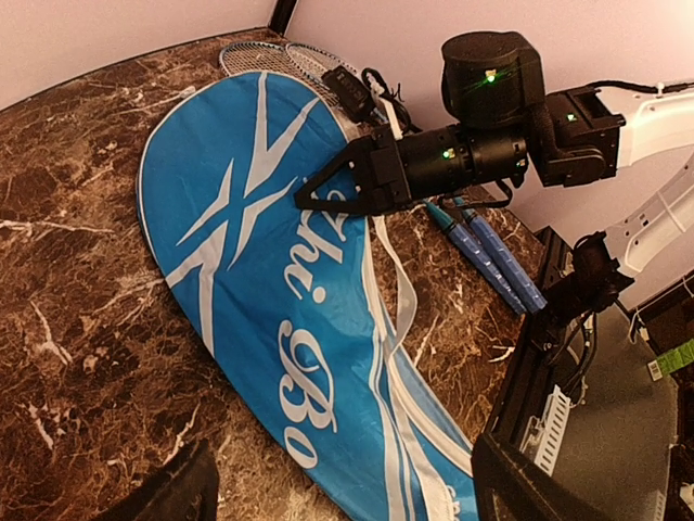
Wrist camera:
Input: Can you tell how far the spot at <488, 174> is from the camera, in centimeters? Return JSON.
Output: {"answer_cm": 27.8}
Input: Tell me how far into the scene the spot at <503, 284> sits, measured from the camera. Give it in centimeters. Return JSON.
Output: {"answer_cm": 46.8}
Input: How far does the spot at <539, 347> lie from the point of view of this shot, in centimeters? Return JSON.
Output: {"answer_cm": 44.9}
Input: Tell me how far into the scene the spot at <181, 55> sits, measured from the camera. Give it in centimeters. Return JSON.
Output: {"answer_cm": 51.2}
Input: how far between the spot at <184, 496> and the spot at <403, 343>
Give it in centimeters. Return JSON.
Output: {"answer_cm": 33.1}
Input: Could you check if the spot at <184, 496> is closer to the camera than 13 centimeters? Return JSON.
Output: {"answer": true}
